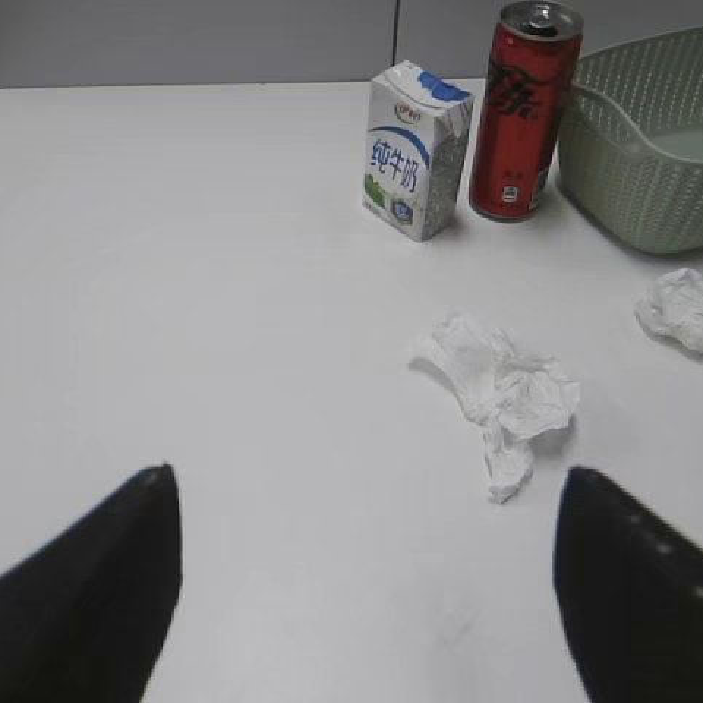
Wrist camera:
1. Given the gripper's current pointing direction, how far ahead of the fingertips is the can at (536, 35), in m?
Around 0.391 meters.
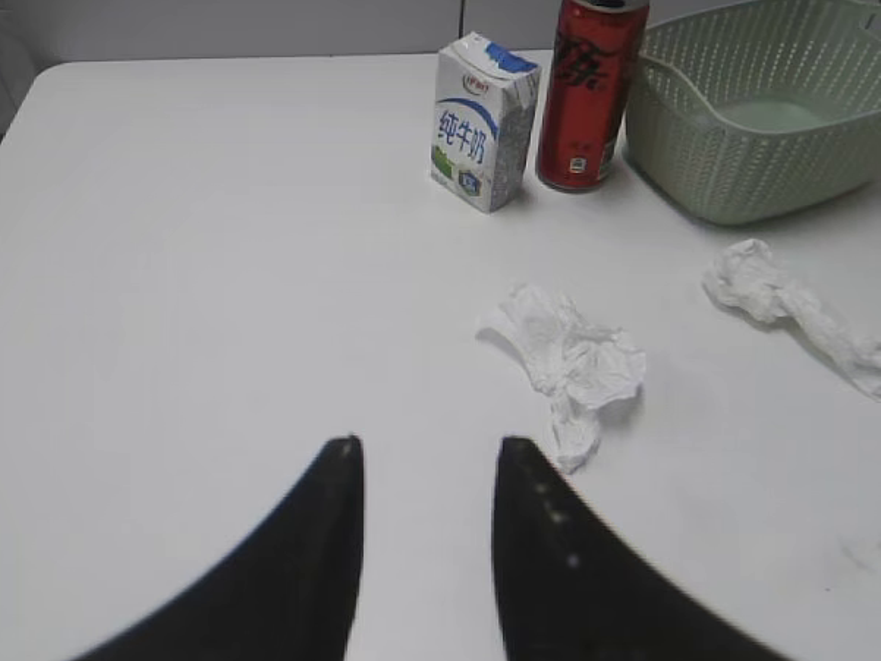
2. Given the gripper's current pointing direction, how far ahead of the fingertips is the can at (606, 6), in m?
Around 0.393 meters.
